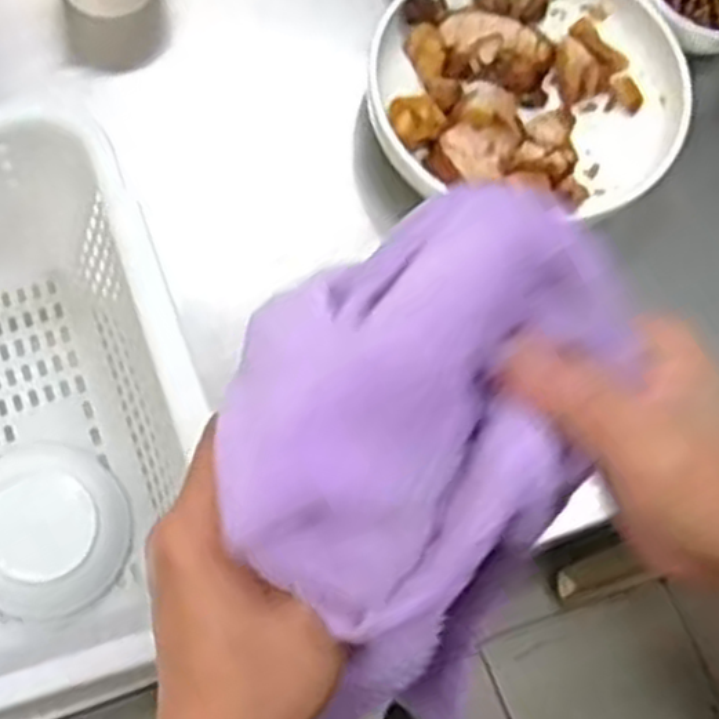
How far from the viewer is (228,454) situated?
30.5 cm

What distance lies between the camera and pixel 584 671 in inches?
56.98

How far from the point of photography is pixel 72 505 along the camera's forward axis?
0.598 meters

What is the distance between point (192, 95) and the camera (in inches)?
31.98

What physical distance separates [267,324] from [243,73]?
534 mm

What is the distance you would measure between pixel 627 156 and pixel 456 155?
0.123m

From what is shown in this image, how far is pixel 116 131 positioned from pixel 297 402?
55.4 centimetres

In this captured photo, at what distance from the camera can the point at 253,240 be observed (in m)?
0.739

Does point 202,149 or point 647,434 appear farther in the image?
point 202,149

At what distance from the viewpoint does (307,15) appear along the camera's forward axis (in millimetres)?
834

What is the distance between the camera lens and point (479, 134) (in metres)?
0.729

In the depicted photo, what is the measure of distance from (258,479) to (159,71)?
1.935 ft

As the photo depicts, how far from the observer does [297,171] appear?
787 mm

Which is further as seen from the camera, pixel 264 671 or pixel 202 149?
pixel 202 149

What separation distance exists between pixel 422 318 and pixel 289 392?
0.045m

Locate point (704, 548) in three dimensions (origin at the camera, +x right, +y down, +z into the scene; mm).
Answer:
(109, 63, 339)

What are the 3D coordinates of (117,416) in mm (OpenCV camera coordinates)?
(-162, 38, 636)

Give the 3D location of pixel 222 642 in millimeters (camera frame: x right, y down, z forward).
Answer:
(-49, 100, 337)

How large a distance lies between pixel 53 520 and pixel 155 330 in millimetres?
143

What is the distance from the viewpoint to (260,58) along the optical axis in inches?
32.55
